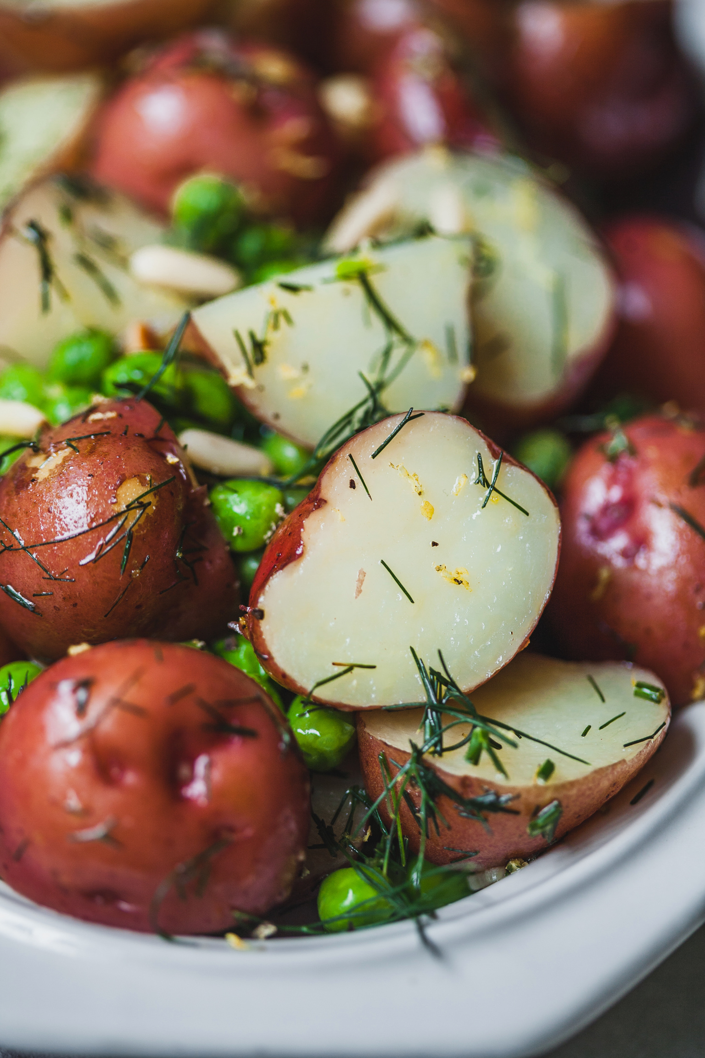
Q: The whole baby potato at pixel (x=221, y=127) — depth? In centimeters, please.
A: 20.2 centimeters.
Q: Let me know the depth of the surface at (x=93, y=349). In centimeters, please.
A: 17.2 centimeters.
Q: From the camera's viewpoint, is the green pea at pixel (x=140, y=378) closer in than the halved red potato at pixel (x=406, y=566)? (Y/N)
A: N.
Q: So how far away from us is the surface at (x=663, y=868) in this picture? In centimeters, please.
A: 13.4 centimeters.
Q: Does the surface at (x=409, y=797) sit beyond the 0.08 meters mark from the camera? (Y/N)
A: Y.
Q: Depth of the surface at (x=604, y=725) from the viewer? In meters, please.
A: 0.145 meters.
